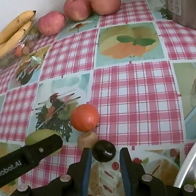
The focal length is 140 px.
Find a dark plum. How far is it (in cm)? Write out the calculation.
Pixel: (104, 150)
Edge pixels: (94, 144), (113, 158)
Span in the image = √((113 - 94)² + (158 - 144)²) = 24 px
Actual span ≈ 2.6 cm
Depth = focal length · actual span / span in the image = 140 · 2.6 / 24 = 15.2 cm
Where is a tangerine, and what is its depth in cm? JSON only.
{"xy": [84, 117], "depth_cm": 16.3}
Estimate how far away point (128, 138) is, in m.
0.167
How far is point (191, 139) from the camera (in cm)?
14.1
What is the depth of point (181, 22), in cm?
20.1
